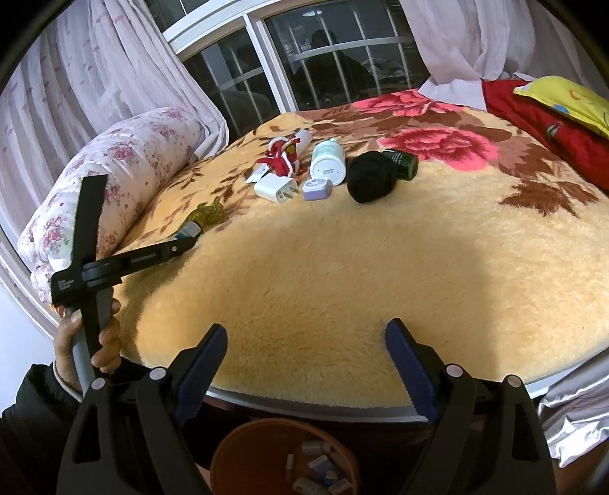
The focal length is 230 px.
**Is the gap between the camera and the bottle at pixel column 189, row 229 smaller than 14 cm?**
No

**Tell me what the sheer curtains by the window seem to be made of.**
They seem to be made of a thin, light fabric.

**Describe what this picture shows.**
A hand holds a black device beside a fluffy floral blanket with small items on it, in front of a curtained window, with black gripper jaws in the foreground and a bin below.

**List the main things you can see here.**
Fluffy blanket, pillows, curtains, window, small items, bin, gripper, hand

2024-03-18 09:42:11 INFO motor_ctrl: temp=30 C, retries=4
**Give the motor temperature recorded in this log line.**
The recorded motor temperature is 30 C.

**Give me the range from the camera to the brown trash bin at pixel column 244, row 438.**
31.1 cm

